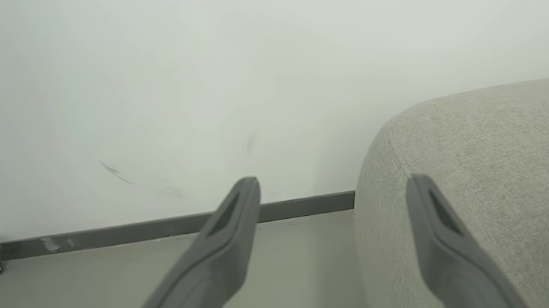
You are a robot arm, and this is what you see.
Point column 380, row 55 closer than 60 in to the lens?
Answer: Yes.
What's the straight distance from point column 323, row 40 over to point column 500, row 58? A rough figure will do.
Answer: Around 12 in, point to point.
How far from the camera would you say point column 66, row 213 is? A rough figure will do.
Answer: Point column 66, row 213 sits about 33 in away.
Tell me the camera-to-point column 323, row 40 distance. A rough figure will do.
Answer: Estimated at 25 in.
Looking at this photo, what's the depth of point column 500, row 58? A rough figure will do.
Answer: Point column 500, row 58 sits about 25 in away.
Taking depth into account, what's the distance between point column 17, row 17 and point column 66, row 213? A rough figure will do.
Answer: ~15 in
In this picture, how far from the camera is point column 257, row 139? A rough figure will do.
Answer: Estimated at 29 in.
